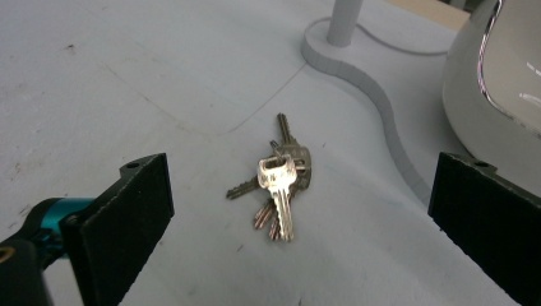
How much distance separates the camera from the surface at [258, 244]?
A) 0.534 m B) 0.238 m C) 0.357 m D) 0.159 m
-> D
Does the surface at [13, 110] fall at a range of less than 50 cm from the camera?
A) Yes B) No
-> A
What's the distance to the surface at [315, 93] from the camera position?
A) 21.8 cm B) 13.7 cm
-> A
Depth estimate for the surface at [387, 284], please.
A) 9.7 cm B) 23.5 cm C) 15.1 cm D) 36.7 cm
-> C
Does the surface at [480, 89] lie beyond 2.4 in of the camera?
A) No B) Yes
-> B
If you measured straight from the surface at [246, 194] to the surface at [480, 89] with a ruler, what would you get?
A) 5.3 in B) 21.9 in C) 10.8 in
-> A
